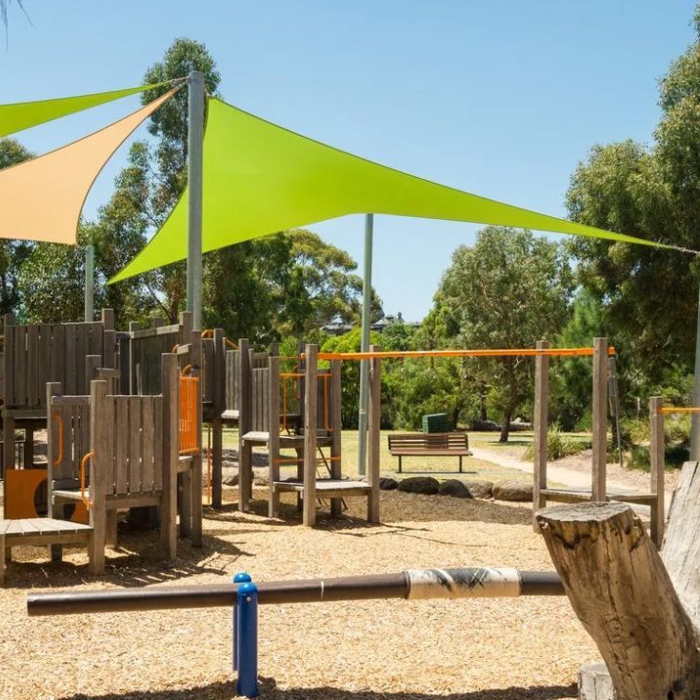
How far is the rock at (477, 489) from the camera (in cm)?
1123.4
